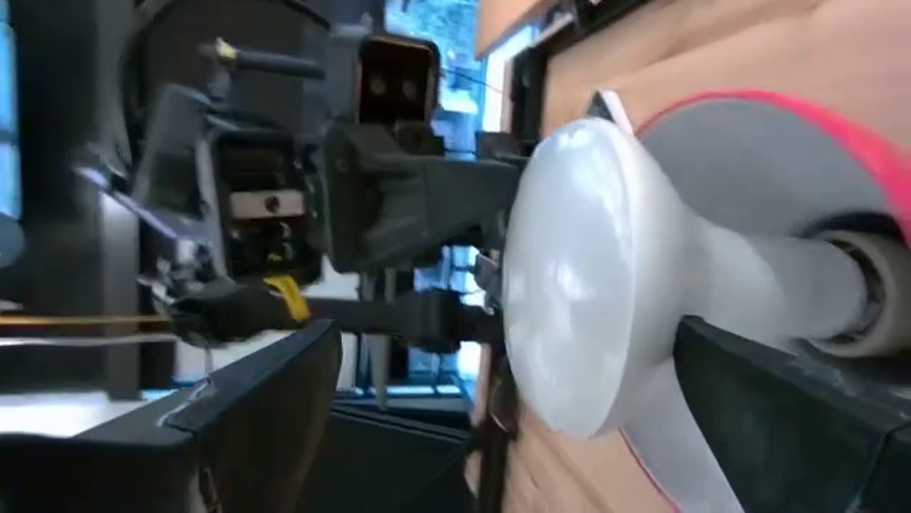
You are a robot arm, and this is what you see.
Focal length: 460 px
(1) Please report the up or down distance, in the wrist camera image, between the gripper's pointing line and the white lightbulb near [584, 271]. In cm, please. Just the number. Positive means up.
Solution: +1.5
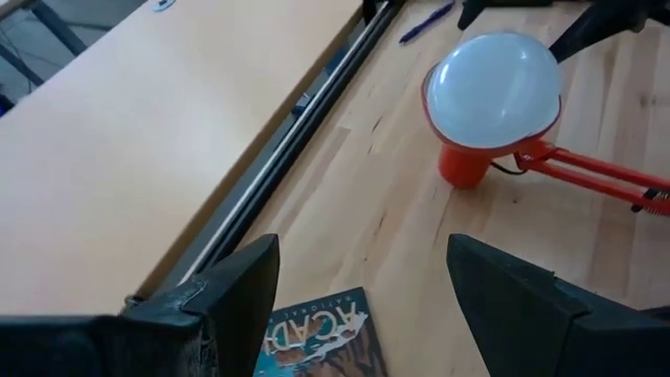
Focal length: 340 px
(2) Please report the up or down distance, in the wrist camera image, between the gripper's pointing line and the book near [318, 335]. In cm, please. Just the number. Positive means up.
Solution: -20.4
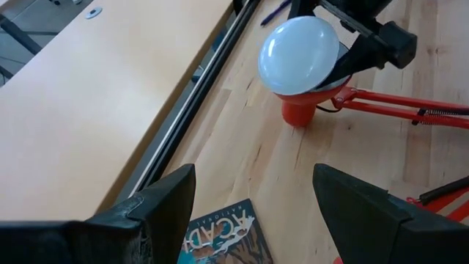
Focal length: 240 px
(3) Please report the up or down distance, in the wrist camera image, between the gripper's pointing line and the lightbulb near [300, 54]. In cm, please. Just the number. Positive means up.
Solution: +4.8
